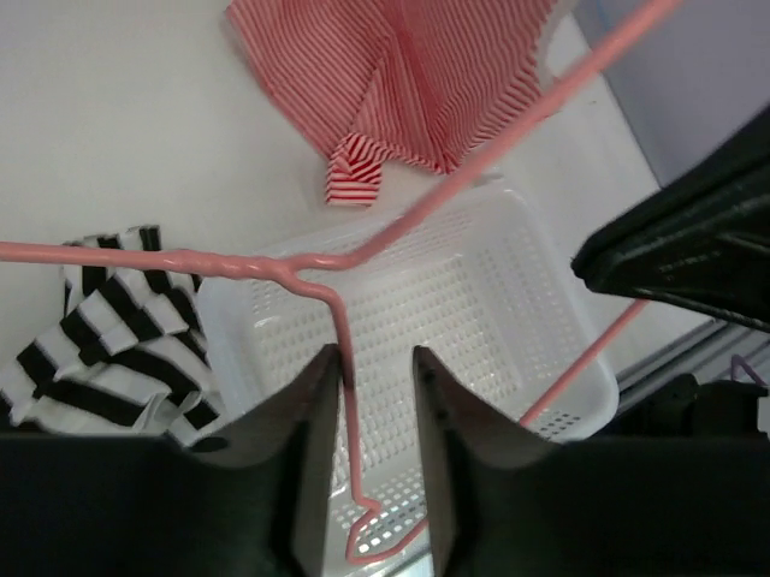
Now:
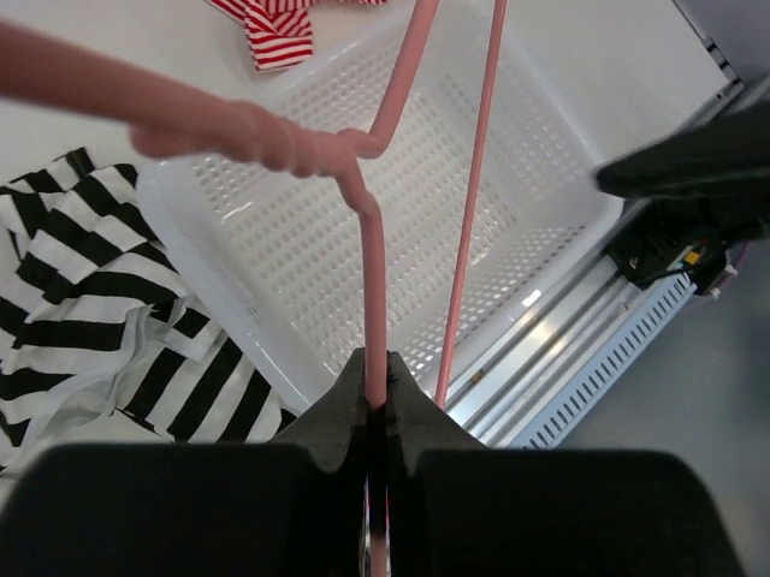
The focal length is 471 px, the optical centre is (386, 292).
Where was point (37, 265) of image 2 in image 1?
[82, 322]
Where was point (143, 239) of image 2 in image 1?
[186, 326]
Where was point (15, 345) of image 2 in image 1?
[34, 394]
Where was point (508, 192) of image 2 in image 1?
[514, 362]
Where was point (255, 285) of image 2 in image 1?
[266, 390]
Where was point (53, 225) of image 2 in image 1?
[109, 291]
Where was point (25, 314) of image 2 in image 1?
[56, 368]
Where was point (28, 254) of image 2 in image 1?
[76, 310]
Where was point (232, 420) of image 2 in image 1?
hidden
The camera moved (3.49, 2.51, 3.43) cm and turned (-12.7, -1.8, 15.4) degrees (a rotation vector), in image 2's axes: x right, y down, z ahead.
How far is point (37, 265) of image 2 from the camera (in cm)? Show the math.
Match in image 1: (82, 322)
Lens distortion: small
Corrected for the turn = (82, 322) rotated by (12.7, 1.8, -15.4) degrees = (109, 295)
Shift in x = 109 - 37 = 72 px
Pixels from centre = 109 - 386 = -277 px
Depth = (focal length * move right - pixels from centre * move ahead) / shift = (471 * 3.49 - (-277) * 3.43) / 72 = (1643.79 - (-950.11)) / 72 = 2593.9 / 72 = 36.0 cm
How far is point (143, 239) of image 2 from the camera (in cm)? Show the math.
Match in image 1: (186, 326)
Lens distortion: small
Corrected for the turn = (186, 326) rotated by (12.7, 1.8, -15.4) degrees = (206, 272)
Shift in x = 206 - 143 = 63 px
Pixels from centre = 206 - 386 = -180 px
Depth = (focal length * move right - pixels from centre * move ahead) / shift = (471 * 3.49 - (-180) * 3.43) / 63 = (1643.79 - (-617.4)) / 63 = 2261.19 / 63 = 35.9 cm
